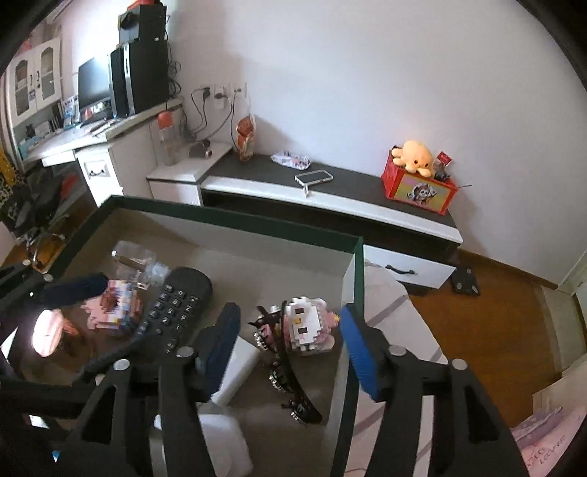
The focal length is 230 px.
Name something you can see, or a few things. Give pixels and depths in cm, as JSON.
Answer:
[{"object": "black studded hair clip", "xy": [290, 371], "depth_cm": 13.7}]

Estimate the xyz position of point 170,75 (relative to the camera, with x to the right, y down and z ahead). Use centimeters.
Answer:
(-60.8, -90.6, 77.5)

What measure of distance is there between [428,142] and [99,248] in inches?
47.89

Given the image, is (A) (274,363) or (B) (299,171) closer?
(A) (274,363)

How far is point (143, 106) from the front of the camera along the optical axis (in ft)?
2.274

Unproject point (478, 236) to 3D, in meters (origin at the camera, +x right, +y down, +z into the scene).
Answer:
(1.262, -0.103, 1.108)

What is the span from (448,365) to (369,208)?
0.847m

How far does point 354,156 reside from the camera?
100.5cm

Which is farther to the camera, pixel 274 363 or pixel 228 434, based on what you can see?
pixel 274 363

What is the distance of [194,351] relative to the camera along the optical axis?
0.247ft

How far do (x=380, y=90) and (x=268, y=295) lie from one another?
3.311 ft

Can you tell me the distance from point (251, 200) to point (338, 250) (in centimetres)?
76.2

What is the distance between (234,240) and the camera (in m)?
0.205

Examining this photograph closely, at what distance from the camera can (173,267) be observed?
20.4 cm

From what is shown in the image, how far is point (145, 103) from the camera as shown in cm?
69.6

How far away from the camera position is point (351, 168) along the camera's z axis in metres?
1.055

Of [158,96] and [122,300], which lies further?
[158,96]

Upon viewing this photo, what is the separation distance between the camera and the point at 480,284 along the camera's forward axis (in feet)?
3.658
